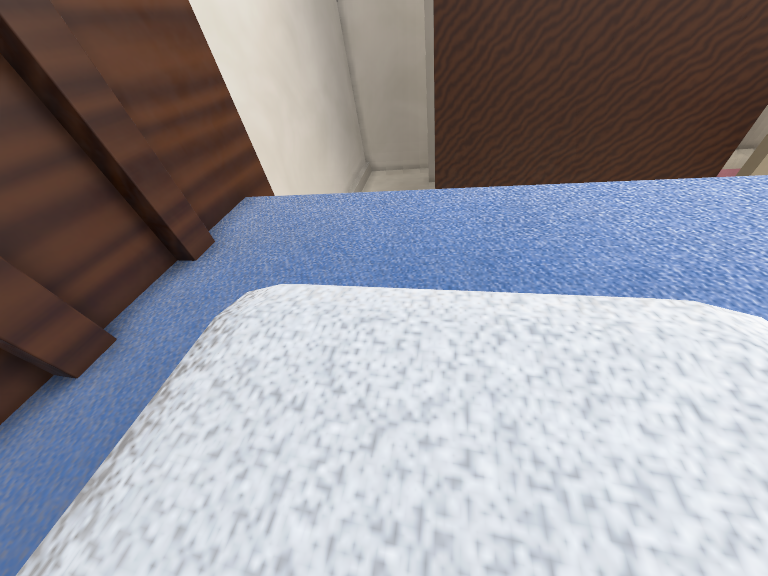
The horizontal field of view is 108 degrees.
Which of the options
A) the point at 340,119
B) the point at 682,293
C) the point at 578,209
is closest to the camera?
the point at 682,293

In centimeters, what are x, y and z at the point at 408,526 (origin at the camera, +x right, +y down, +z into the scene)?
(0.7, 6.8, 7.9)

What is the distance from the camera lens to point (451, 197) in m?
0.445

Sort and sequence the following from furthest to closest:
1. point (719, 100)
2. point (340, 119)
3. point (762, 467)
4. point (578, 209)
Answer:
1. point (340, 119)
2. point (719, 100)
3. point (578, 209)
4. point (762, 467)

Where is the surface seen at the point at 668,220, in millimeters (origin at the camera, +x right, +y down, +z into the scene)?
(343, -81, 335)

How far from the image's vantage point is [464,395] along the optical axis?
0.338 feet

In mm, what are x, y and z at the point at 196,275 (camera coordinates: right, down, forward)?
(-264, -18, 390)

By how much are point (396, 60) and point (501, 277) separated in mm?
2005

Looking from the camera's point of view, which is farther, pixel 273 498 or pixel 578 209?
pixel 578 209

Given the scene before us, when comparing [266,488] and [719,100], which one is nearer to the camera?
[266,488]

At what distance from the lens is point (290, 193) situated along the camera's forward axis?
1.220 meters

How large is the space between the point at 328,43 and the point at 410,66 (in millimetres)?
523

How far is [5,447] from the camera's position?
0.245 m

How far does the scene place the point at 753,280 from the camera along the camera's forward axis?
0.852 feet

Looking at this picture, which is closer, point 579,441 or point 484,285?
point 579,441

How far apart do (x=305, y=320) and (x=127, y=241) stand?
0.373 meters

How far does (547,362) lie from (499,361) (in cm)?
1.8

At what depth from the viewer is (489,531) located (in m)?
0.076

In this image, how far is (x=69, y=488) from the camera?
0.701 ft

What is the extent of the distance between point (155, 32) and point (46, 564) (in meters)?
0.568

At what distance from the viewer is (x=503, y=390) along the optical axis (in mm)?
102

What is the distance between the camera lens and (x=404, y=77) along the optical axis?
178.7cm

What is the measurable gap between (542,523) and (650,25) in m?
1.534
